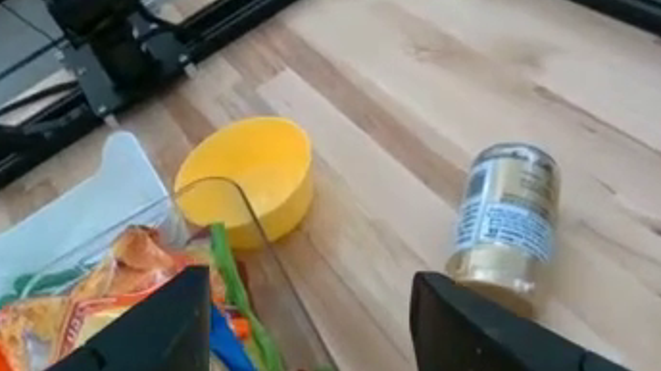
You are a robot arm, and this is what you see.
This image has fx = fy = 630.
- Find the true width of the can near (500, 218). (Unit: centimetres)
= 5.5
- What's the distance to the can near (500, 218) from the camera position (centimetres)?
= 37.5
